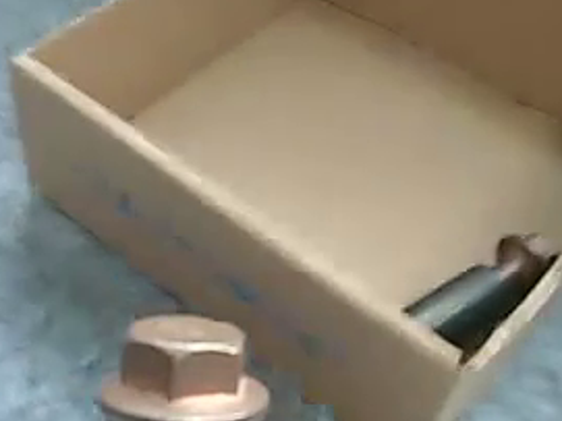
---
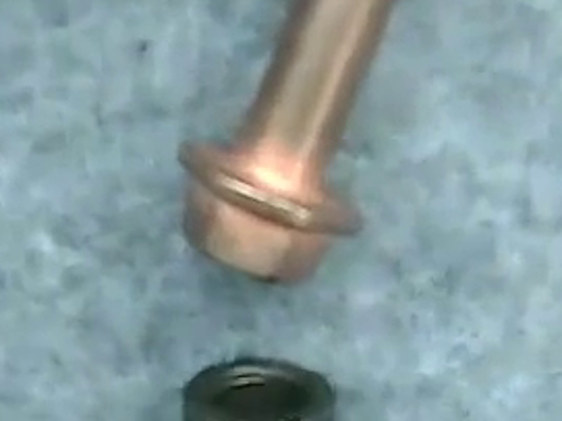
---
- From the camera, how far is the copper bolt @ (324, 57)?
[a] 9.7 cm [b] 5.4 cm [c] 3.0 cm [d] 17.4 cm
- a
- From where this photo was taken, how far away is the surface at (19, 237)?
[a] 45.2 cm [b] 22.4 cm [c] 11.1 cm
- c
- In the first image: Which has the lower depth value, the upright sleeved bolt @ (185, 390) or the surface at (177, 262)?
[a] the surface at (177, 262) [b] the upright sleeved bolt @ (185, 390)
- b
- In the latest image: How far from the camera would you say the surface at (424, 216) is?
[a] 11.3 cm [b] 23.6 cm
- a
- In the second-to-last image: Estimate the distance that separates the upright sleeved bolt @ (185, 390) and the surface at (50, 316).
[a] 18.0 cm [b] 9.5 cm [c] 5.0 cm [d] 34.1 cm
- a
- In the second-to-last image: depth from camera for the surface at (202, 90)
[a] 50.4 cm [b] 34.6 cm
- b
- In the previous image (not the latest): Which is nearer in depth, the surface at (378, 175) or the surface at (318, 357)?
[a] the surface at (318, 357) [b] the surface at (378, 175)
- a
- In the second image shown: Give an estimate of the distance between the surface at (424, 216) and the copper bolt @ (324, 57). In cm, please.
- 2.6 cm.
